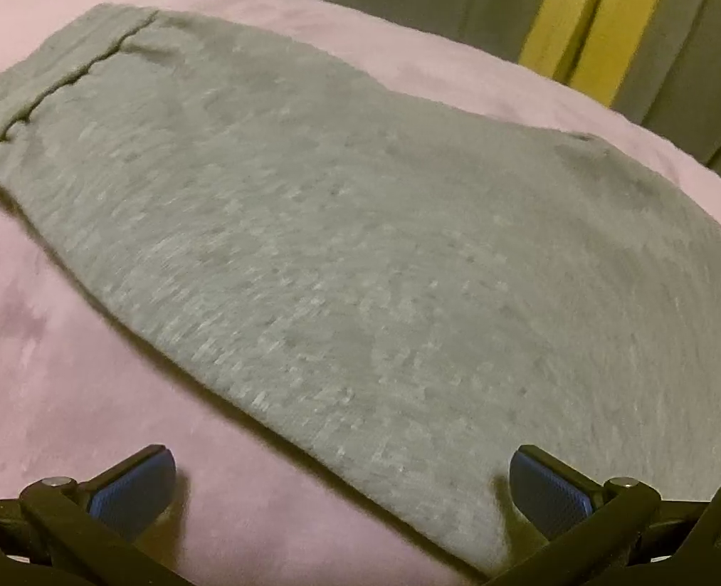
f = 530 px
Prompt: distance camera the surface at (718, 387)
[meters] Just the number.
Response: 0.196

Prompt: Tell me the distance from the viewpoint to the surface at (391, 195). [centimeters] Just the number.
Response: 25.7

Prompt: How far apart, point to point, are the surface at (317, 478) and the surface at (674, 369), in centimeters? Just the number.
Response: 16.3

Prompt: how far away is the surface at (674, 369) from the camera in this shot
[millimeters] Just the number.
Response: 206

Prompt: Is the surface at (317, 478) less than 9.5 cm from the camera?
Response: no

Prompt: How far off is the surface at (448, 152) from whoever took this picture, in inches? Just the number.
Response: 11.1

